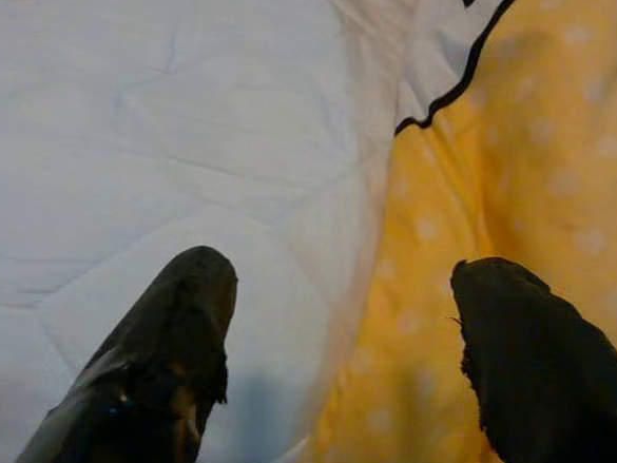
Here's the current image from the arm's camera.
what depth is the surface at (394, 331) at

It's 19.9 cm away.

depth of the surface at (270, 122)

The surface at (270, 122) sits about 25.7 cm away.

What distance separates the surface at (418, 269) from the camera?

Maybe 20.5 cm.

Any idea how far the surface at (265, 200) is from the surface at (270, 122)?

Looks like 5.7 cm.

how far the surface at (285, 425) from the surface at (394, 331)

Estimated: 6.7 cm.

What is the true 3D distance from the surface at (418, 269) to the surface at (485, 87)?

Roughly 10.1 cm in a straight line.

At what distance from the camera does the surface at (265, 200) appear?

The camera is 22.7 cm from the surface at (265, 200).

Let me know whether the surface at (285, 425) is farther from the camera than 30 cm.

no

